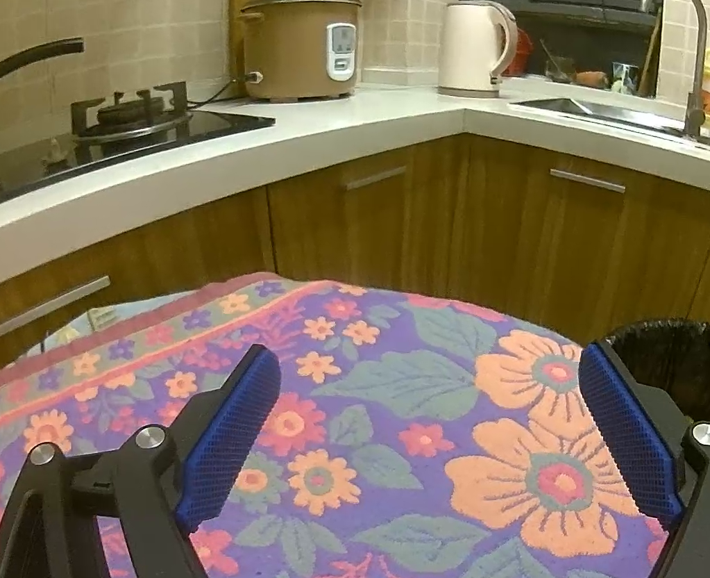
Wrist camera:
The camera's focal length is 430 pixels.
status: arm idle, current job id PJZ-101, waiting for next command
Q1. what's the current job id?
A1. the current job id is PJZ-101.

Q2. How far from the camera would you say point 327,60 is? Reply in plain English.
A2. From the lens, point 327,60 is about 0.780m away.

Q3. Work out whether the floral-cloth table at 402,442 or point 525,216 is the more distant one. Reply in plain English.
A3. Between the floral-cloth table at 402,442 and point 525,216, the one lying at greater depth is point 525,216.

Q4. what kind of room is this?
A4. a kitchen

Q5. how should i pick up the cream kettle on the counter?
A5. grip it by its side handle and keep it upright in case there's hot water inside.

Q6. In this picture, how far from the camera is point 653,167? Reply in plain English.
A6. In camera coordinates, point 653,167 has a depth of 0.544m.

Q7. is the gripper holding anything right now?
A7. no, its jaws are open and there's nothing between them.

